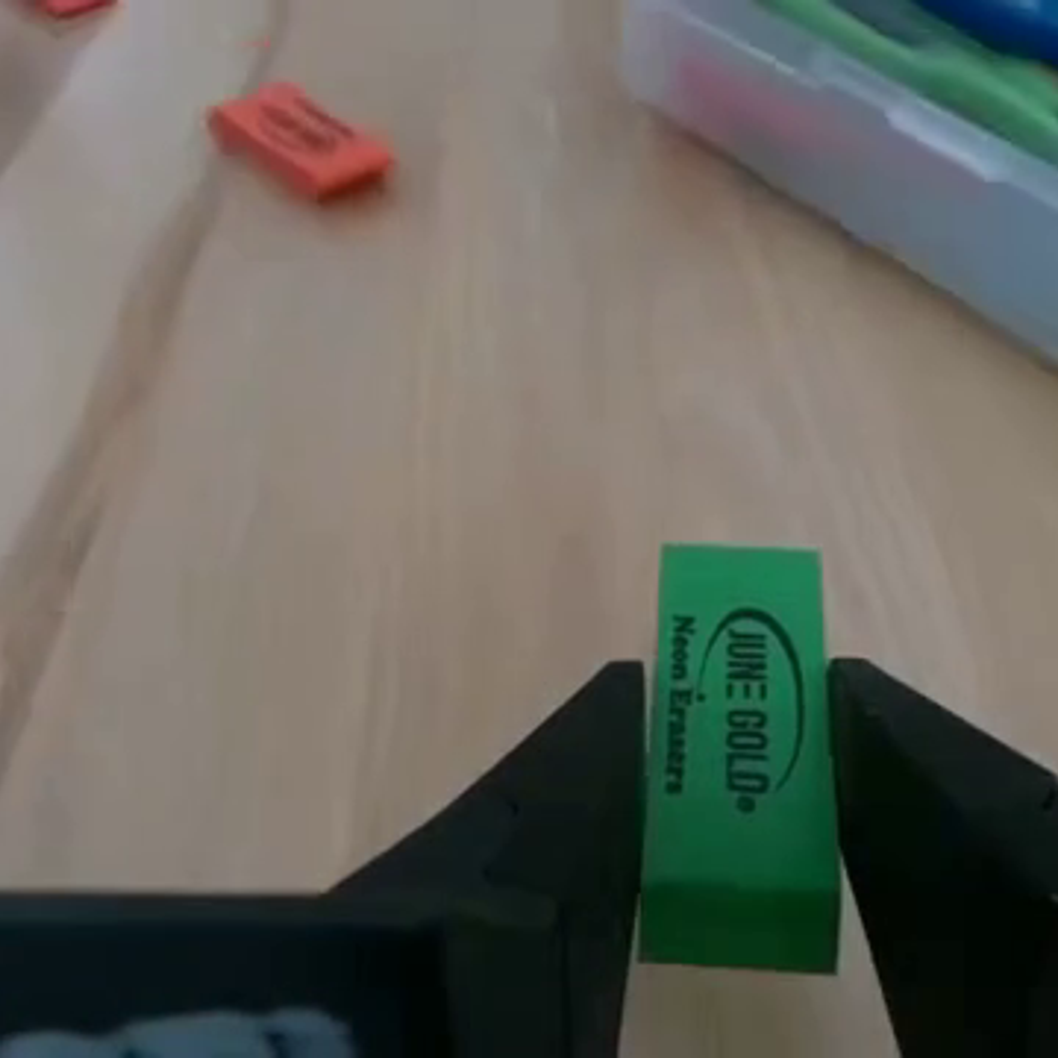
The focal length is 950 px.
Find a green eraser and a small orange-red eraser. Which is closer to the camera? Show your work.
Green eraser: at (742, 897), depth ≈ 9.2 cm
Small orange-red eraser: at (271, 127), depth ≈ 21.7 cm
Comparison: 9.2 < 21.7
Closer: green eraser
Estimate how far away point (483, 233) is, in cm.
20.9
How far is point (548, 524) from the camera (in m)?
0.159
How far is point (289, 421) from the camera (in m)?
0.168
